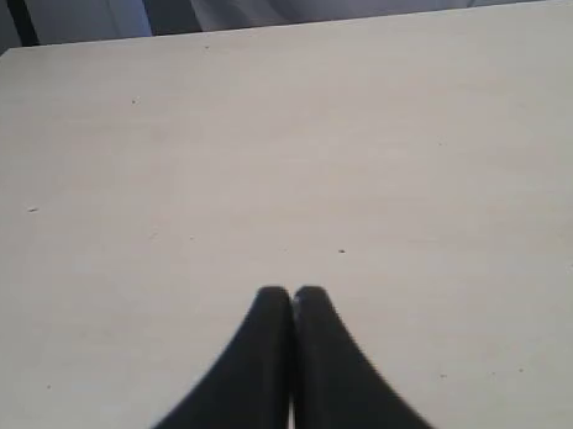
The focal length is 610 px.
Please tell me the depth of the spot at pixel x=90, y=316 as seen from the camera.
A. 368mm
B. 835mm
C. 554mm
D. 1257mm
A

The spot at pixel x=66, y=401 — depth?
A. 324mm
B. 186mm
A

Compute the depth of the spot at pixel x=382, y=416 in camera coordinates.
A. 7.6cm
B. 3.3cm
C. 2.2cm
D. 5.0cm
A

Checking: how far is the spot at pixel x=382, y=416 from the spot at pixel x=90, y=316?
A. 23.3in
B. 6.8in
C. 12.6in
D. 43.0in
C

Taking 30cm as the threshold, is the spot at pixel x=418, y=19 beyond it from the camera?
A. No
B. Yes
B

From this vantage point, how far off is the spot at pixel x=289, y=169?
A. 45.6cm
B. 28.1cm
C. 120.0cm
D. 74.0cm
A

